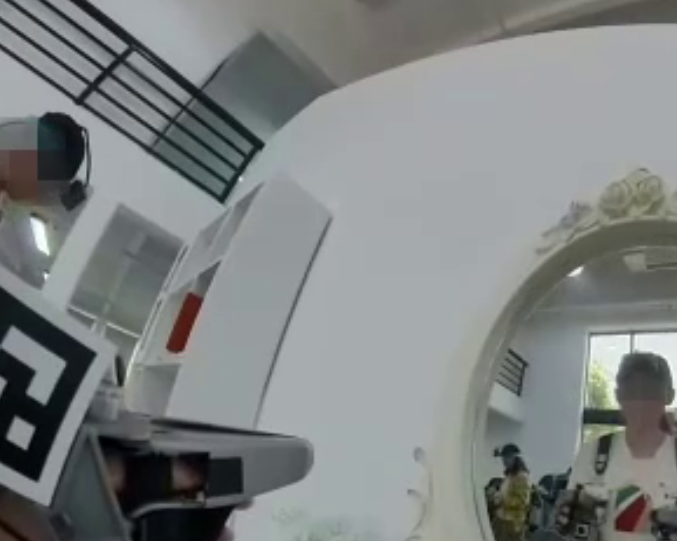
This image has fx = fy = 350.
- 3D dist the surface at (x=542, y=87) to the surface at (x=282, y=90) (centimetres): 466.7
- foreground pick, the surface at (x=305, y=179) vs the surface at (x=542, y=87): surface at (x=542, y=87)
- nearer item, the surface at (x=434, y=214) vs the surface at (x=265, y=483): surface at (x=265, y=483)
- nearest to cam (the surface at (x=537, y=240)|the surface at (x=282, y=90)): surface at (x=537, y=240)
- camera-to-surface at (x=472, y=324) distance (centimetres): 53.2
